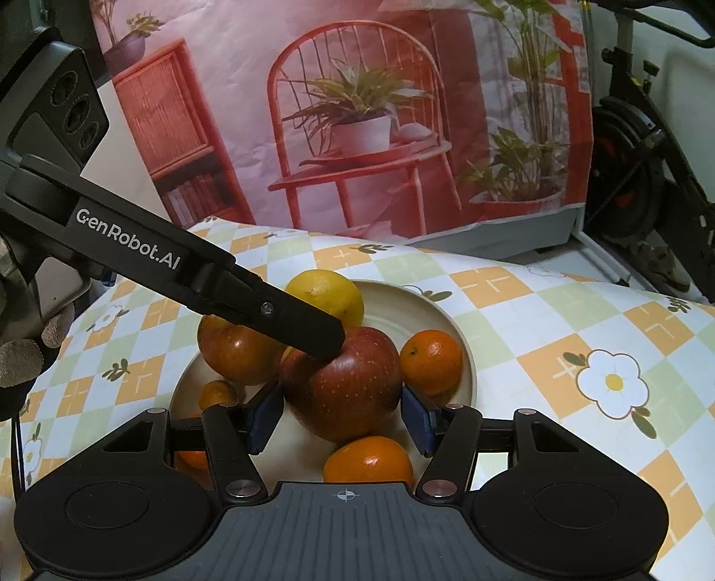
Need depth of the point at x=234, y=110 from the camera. 62 centimetres
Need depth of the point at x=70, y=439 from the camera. 23 centimetres
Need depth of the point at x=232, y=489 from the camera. 6 centimetres
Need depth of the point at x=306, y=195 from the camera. 78 centimetres
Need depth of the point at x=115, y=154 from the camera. 86 centimetres
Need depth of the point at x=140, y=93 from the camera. 54 centimetres
